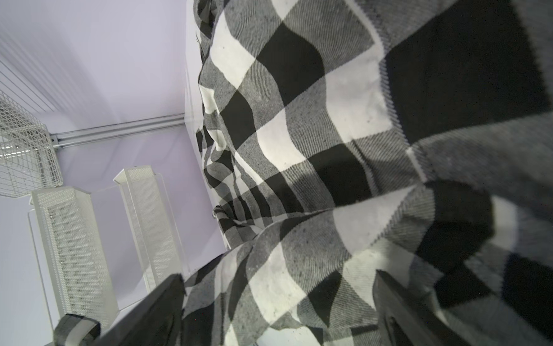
The surface at x=227, y=138 and the surface at x=318, y=273 are 16.4 centimetres apart.
The surface at x=158, y=213 and the surface at x=467, y=315 are 62.3 centimetres apart.
The surface at x=392, y=96 and the surface at x=392, y=104 are 0.3 centimetres apart.
The depth gap between the surface at x=318, y=273 and the farther surface at x=227, y=138 is 12.7 centimetres.
